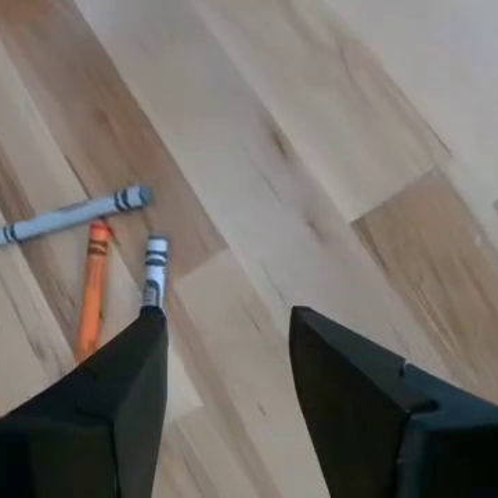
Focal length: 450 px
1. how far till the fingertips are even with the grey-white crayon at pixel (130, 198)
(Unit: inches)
Approximately 3.6 inches.
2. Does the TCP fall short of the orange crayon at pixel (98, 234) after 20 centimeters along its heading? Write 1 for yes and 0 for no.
0
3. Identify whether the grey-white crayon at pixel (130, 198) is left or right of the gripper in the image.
That's left.
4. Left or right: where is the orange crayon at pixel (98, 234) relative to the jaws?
Left, no doubt.
